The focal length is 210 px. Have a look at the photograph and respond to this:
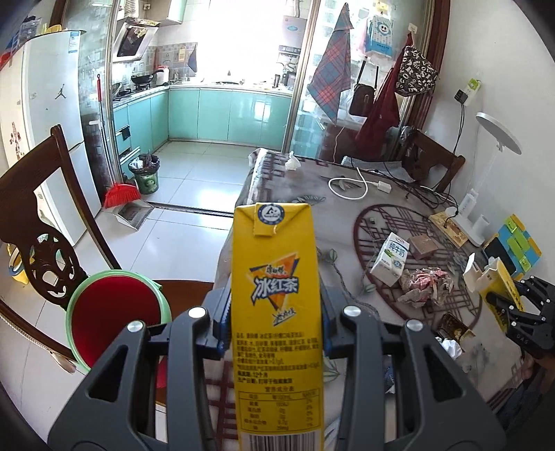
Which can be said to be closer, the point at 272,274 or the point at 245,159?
the point at 272,274

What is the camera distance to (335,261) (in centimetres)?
38.0

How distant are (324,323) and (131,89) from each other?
2.828 m

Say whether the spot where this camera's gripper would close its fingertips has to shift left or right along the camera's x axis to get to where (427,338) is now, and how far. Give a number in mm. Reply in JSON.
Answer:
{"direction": "right", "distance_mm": 53}

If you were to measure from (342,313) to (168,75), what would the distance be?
3.177 m

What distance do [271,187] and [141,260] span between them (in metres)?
1.062

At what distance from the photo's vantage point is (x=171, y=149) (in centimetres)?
231.0

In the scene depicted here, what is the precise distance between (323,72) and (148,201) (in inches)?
61.61

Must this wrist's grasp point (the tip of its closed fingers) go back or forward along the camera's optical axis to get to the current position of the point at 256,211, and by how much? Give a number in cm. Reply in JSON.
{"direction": "back", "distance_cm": 3.5}

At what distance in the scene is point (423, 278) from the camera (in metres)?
0.294

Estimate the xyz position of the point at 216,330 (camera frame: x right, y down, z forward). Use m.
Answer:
(-0.023, 0.043, 0.072)

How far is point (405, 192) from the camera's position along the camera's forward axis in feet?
2.221

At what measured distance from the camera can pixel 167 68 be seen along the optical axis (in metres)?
2.032

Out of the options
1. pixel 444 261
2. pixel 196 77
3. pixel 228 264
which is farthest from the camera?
pixel 196 77

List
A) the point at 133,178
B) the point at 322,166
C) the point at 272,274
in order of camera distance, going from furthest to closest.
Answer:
1. the point at 133,178
2. the point at 322,166
3. the point at 272,274

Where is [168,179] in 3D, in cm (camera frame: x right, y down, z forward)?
(-101.9, -36.6, 181.8)

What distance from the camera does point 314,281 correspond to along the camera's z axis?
0.278 feet

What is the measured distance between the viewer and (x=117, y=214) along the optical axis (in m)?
1.262

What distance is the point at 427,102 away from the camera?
2.862ft

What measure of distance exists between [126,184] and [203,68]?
211.9cm

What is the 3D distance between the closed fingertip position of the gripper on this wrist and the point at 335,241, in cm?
31.3

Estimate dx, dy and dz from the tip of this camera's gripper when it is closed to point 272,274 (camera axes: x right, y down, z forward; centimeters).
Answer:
(-0.2, -1.2, -4.6)

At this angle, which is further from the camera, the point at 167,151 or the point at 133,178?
the point at 167,151

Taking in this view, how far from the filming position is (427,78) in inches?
27.62

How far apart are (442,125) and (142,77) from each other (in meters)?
2.854

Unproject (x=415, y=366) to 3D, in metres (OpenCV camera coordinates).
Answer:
(0.042, 0.044, 0.042)
